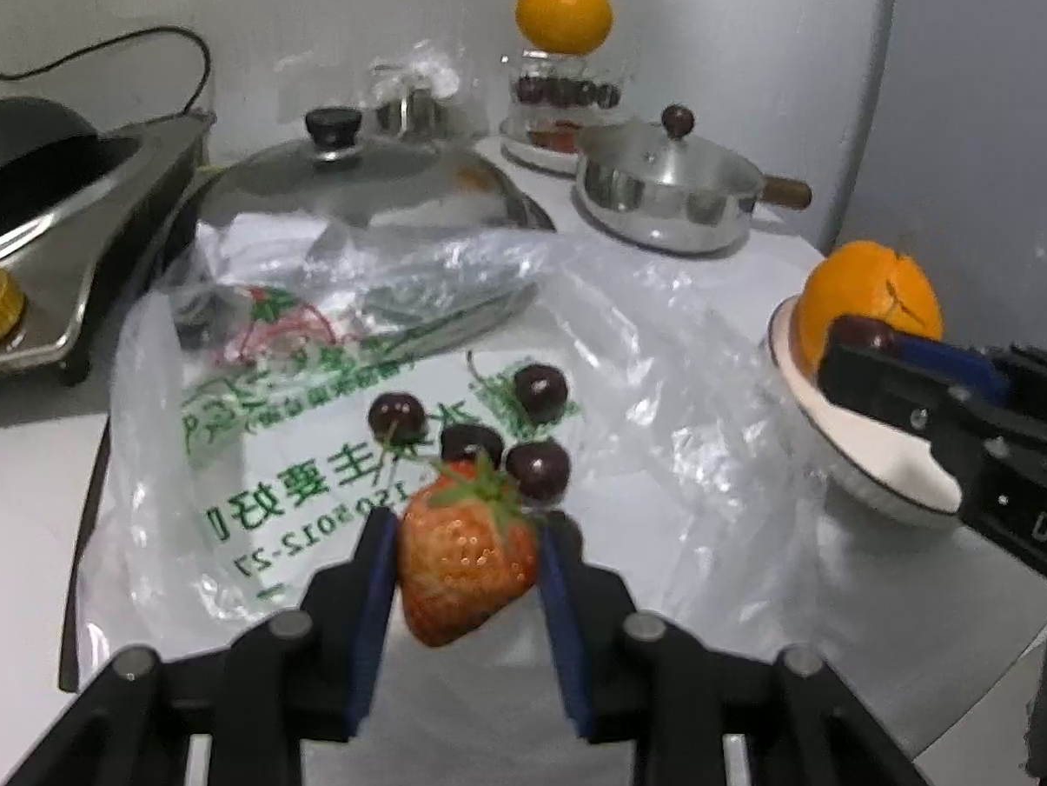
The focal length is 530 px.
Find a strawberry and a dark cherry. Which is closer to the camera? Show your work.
Strawberry: pixel (468, 551), depth ~ 10.2 cm
Dark cherry: pixel (541, 469), depth ~ 21.2 cm
Compare the depths: 10.2 < 21.2
Answer: strawberry
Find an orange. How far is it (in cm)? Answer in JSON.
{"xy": [560, 9], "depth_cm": 38.8}
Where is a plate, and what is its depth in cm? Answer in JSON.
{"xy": [884, 464], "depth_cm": 22.4}
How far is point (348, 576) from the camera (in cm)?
9.3
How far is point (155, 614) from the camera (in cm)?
13.2
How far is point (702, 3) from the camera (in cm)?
50.6
